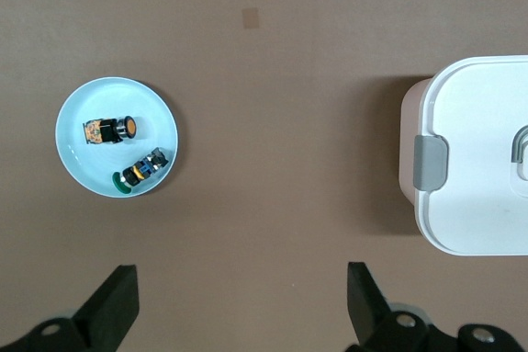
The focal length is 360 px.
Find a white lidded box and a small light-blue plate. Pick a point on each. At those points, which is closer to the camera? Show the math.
White lidded box: pixel (494, 150), depth: about 40.7 cm
Small light-blue plate: pixel (90, 94), depth: about 54.1 cm
Comparison: 40.7 < 54.1
Closer: white lidded box
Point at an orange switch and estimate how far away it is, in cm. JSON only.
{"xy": [107, 130], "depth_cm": 52.0}
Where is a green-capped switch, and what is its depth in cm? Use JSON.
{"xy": [140, 171], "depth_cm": 52.4}
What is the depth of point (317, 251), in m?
0.583
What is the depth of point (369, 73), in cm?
54.5
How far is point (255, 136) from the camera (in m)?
0.557
